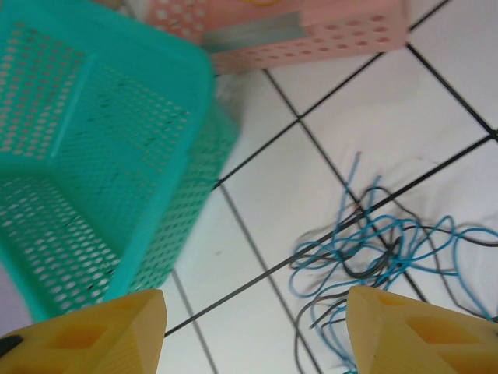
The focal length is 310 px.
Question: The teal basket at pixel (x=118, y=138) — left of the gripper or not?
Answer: yes

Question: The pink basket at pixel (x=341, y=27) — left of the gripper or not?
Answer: no

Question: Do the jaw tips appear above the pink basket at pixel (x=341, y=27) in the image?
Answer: No.

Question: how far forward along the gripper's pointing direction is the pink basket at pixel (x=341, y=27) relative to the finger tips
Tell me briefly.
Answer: 16.7 centimeters ahead.

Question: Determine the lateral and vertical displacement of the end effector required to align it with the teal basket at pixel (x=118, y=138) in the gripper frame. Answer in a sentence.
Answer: The gripper should go 16.9 centimeters to the left and 4.2 centimeters down.

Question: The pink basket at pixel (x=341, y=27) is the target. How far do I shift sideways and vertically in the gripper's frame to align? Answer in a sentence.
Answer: It's 6.0 centimeters to the right and 7.9 centimeters up in the gripper's frame.

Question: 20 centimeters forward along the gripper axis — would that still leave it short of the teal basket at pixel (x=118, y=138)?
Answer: yes

